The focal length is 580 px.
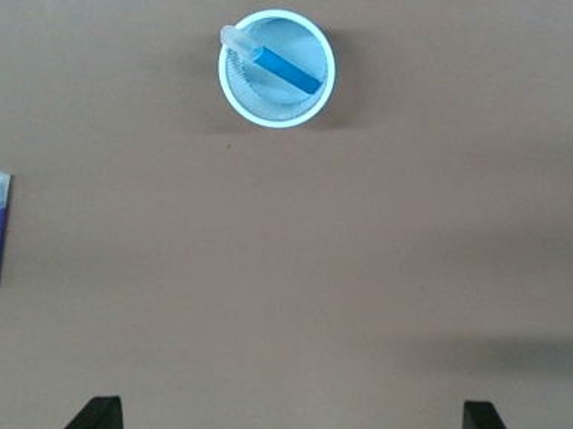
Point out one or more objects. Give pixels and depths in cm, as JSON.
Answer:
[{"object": "blue marker", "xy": [279, 67], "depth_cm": 47.7}]

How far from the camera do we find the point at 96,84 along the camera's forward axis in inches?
22.14

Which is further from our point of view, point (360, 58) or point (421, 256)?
point (421, 256)

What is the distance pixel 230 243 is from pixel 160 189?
0.088 metres

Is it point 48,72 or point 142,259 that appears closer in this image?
point 48,72

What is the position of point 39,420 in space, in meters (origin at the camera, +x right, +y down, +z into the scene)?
(-0.283, 0.238, 0.691)

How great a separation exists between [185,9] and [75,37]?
0.108 meters

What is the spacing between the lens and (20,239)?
62.1cm

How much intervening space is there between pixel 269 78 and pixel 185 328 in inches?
11.15

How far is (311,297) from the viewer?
2.008 feet

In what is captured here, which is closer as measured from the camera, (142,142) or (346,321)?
(142,142)

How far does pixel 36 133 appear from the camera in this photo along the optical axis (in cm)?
58.3

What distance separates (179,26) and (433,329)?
400 millimetres

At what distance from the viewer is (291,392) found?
2.134 feet

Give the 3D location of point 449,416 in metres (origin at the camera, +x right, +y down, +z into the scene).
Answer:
(0.185, 0.229, 0.643)

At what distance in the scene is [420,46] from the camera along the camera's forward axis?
52.3 centimetres

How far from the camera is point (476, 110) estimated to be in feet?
1.758

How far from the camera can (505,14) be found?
0.507 metres
